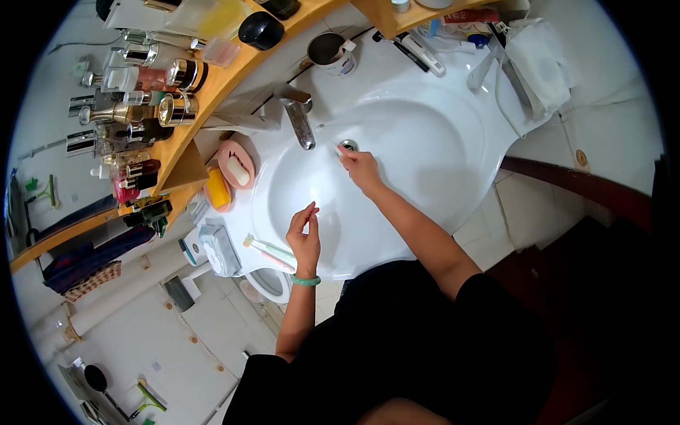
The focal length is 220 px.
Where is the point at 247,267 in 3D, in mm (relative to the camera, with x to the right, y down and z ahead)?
(-312, 200, 694)

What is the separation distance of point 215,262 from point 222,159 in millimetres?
349

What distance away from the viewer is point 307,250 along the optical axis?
0.434m

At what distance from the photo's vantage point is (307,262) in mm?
435

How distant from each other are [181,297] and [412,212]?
153.5cm

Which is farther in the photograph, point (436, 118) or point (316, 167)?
point (316, 167)

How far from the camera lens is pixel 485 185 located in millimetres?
414

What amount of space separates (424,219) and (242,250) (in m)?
0.566

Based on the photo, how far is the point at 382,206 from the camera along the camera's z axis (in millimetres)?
424

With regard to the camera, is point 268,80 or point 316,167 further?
point 316,167

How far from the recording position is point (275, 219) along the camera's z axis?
0.622m

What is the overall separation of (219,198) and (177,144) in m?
0.389

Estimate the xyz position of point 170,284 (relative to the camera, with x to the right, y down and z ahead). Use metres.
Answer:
(-1.142, 0.511, 1.103)

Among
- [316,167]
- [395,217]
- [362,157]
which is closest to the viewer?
[395,217]

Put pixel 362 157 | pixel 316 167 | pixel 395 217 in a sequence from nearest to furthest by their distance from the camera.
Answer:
1. pixel 395 217
2. pixel 362 157
3. pixel 316 167

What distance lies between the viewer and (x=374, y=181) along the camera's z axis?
0.433 meters

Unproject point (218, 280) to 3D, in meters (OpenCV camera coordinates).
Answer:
(-0.949, 0.567, 1.503)

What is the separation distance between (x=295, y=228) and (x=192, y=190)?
262mm

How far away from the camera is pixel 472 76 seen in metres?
0.320

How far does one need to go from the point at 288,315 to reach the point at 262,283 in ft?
3.570

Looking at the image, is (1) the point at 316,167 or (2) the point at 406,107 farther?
(1) the point at 316,167

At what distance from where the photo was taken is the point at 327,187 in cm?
65.5

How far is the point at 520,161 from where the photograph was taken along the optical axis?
564mm
